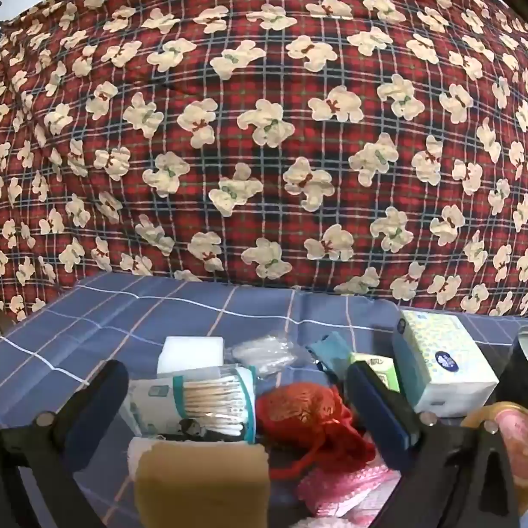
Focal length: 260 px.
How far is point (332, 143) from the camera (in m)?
0.297
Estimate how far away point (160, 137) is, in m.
0.336
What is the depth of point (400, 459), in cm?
5.6
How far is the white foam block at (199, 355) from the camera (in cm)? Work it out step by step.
Actual span: about 5.8 cm
Endpoints: (159, 355), (223, 355)
Span in the image = 223 - 159 = 64 px
Distance = focal length * actual span / span in the image = 260 * 5.8 / 64 = 23.6 cm
